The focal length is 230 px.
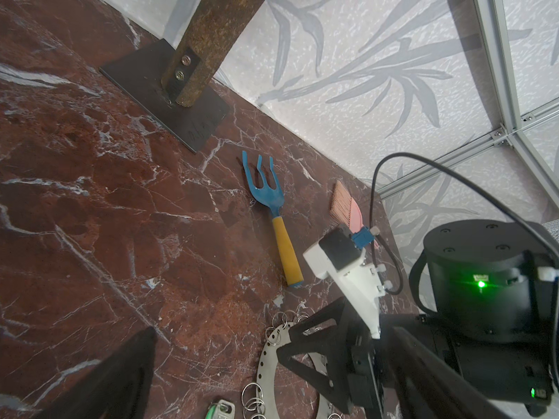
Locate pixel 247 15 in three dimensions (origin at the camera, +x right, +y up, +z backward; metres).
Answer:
(-0.036, 0.203, -0.260)

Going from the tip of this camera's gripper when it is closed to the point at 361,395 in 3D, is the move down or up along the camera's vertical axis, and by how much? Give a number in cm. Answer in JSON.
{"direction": "down", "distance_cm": 8.8}

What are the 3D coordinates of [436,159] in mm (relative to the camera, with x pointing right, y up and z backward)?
(521, 157, -806)

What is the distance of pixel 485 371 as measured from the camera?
170mm

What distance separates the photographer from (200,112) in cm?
36.4

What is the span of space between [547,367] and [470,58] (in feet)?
1.950

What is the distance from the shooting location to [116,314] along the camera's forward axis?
0.651 ft

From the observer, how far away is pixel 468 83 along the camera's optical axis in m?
0.577

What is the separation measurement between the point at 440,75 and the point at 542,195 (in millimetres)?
407

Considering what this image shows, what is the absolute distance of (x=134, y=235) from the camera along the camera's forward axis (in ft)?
0.762

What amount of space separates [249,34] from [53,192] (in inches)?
15.39

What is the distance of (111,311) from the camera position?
196 millimetres

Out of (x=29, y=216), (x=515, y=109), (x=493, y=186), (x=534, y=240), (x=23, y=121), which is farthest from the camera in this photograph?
(x=493, y=186)

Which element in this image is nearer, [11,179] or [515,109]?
[11,179]

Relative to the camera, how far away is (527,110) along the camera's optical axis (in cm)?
66.7

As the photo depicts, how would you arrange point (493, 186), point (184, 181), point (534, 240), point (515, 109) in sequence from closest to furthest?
point (534, 240) → point (184, 181) → point (515, 109) → point (493, 186)

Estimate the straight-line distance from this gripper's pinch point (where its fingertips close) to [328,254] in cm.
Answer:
13.3

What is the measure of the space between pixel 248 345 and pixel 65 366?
16.8cm

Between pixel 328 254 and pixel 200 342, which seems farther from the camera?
pixel 200 342

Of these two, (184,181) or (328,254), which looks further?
(184,181)

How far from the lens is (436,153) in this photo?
0.786 meters

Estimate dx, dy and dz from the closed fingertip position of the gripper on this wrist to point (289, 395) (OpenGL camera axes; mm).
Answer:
(16, -163, -195)

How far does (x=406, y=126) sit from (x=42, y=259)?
775 millimetres

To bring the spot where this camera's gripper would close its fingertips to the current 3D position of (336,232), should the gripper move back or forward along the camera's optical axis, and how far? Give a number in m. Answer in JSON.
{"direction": "forward", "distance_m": 0.128}

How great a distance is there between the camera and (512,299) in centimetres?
14.7

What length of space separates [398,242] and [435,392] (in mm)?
873

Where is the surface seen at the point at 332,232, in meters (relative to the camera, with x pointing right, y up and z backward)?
(0.050, -0.020, -0.225)
